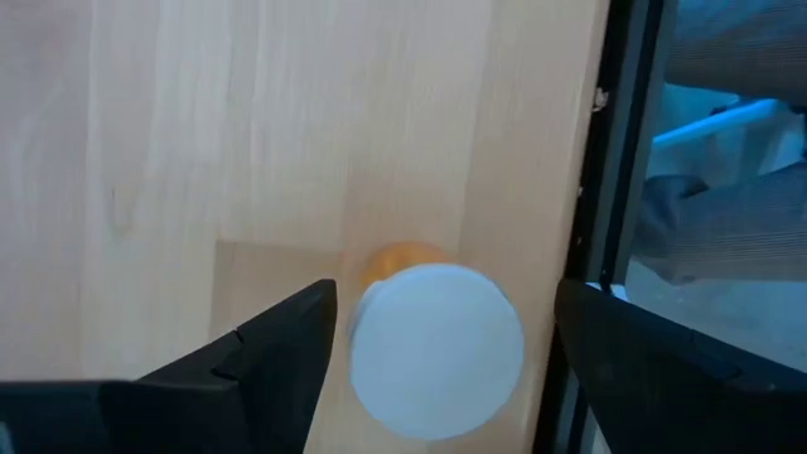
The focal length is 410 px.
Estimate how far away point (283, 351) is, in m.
0.073
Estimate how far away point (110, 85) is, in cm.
14.3
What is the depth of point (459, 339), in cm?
9.8
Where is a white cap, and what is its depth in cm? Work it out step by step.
Position in the image: (435, 328)
Edges: (351, 351), (522, 351)
Size in pixels = 522 − 351 = 171 px
Physical size ≈ 4.2 cm
Distance = focal length × physical size ÷ size in pixels = 410 × 4.2 ÷ 171 = 10.1 cm
